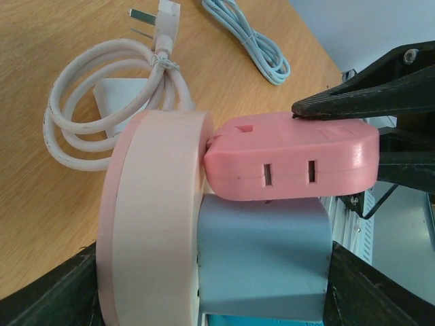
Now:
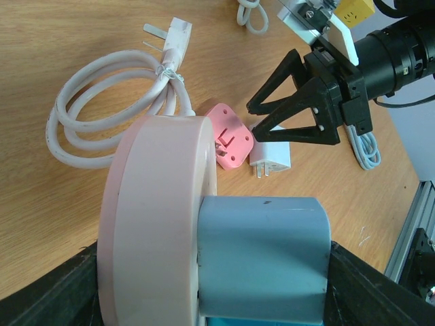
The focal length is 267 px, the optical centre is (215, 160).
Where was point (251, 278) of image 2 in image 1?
moved
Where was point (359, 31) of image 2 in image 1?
out of view
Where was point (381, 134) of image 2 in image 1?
[289, 36]
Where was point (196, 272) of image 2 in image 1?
moved
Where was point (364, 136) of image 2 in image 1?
[266, 47]
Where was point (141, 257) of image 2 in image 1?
moved
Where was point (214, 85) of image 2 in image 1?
[11, 52]
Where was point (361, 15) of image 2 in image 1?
out of view
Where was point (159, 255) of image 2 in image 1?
moved
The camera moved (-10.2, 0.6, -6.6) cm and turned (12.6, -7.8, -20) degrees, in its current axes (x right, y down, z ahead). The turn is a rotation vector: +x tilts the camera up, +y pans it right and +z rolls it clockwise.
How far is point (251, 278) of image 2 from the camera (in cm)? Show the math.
Same point in image 1: it moved, so can't triangulate
Depth by eye ≈ 8.3 cm
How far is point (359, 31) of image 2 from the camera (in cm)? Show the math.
Same point in image 1: out of view, so can't triangulate
Depth by eye ≈ 67.1 cm
